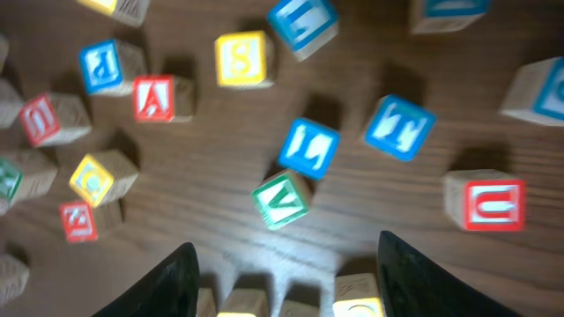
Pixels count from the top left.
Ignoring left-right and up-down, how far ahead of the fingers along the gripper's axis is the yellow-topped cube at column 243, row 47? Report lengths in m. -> About 0.117 m.
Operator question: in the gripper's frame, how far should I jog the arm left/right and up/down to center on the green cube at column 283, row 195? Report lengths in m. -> 0.002 m to the right, 0.028 m down.
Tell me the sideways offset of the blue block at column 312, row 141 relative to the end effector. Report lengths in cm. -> 2.0 cm to the right.
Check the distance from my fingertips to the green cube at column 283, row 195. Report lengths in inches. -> About 3.6 in.
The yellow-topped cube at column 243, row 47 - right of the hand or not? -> No.
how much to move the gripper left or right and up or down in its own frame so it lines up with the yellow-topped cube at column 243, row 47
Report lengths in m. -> 0.023 m to the left, 0.059 m up.
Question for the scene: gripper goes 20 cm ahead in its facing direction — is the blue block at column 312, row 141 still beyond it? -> No.
